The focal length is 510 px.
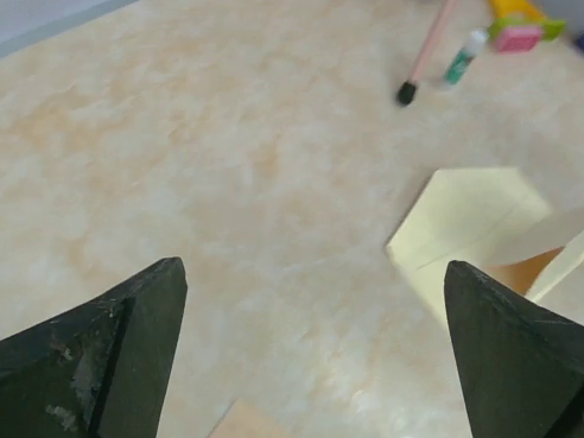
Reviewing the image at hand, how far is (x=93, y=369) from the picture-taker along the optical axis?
0.091 meters

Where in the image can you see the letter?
(474, 214)

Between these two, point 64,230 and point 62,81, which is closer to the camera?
point 64,230

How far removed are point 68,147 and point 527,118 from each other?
54.2 cm

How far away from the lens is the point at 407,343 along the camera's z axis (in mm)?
451

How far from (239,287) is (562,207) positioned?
0.392m

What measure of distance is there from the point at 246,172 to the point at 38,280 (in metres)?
0.204

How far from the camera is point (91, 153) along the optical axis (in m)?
0.475

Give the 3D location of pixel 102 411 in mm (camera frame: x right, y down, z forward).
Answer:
(-35, 35, 95)

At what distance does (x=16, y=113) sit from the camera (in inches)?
18.80

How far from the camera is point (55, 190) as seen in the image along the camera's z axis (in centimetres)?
44.8

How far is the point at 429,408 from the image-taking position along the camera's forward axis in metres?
0.425

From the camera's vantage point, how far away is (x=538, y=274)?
0.491m

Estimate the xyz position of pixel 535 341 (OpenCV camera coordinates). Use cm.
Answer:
(4.2, 2.1, 8.6)

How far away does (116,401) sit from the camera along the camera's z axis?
0.335 feet

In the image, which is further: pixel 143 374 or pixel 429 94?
pixel 429 94

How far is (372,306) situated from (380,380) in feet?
0.213

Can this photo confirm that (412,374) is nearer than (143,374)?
No
